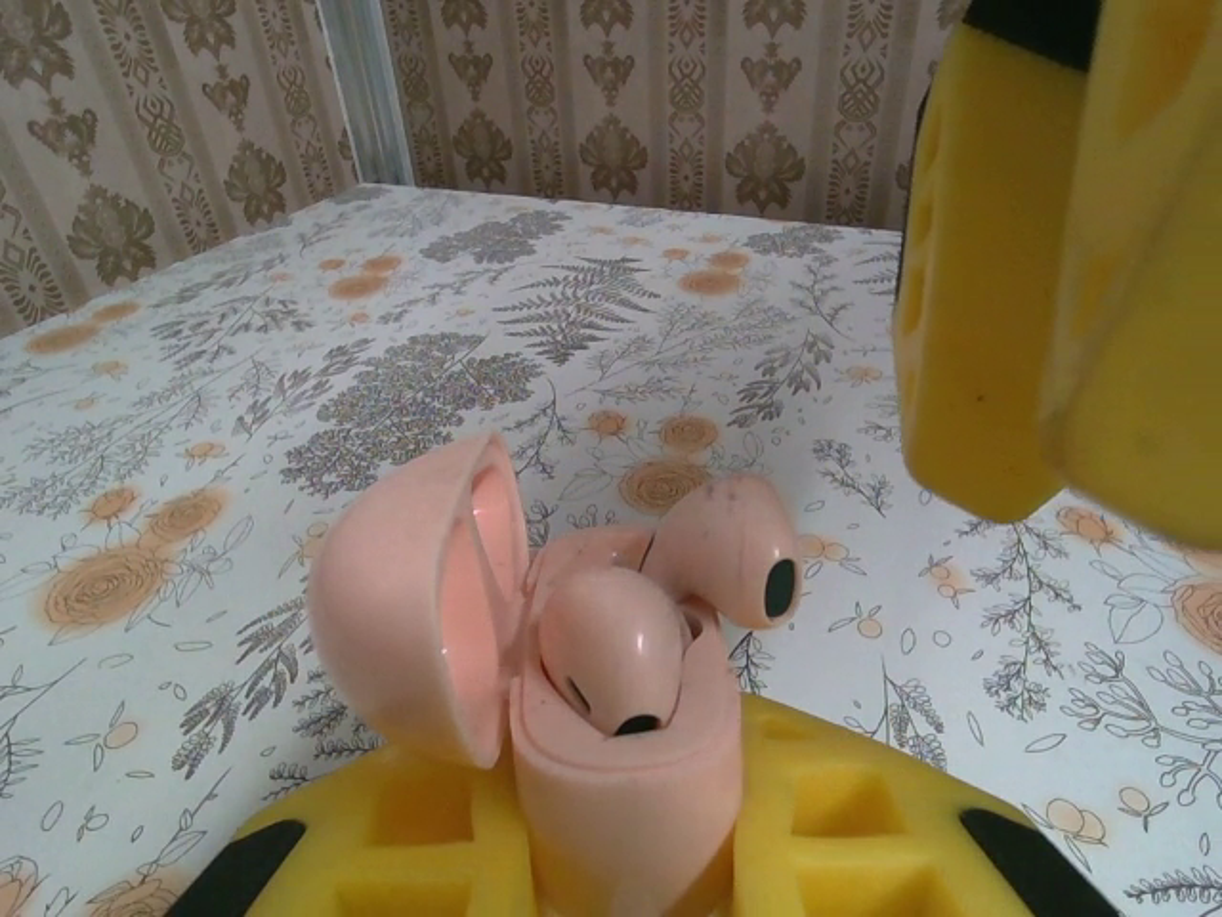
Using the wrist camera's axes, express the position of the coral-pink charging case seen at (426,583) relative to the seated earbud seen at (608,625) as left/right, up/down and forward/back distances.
Left 0.5 inches / up 0.2 inches / back 0.2 inches.
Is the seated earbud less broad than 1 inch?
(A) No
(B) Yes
B
